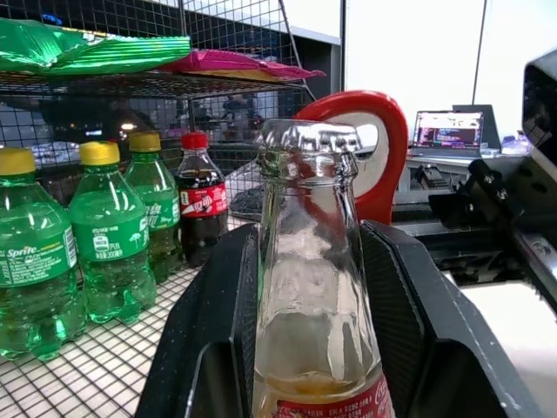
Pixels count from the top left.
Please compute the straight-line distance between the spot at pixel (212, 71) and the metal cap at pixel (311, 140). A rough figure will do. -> Approximately 8 in.
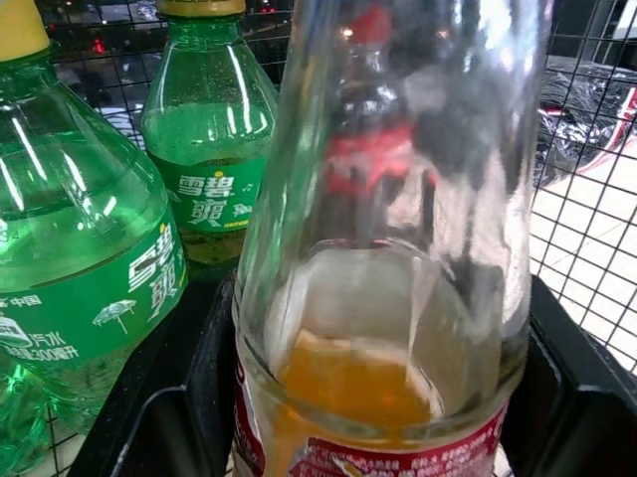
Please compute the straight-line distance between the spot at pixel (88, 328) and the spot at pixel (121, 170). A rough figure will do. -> Approximately 2 in.
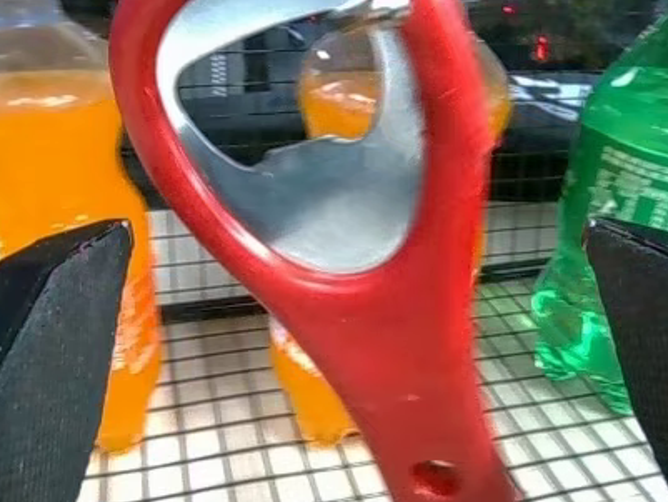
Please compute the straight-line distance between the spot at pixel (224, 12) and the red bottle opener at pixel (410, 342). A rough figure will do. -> Approximately 2 in.
